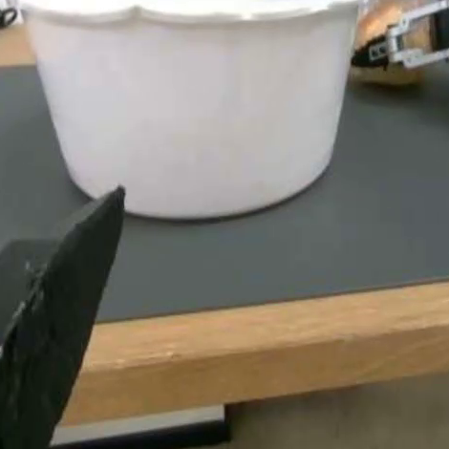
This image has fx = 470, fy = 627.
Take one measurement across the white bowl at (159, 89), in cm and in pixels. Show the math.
Real size: about 17.5 cm
Edge pixels: (45, 92), (344, 85)
Size in pixels = sqrt((344 - 45)^2 + (92 - 85)^2) = 299 px
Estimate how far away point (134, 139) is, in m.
0.245
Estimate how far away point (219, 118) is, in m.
0.239
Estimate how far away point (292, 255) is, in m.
0.250
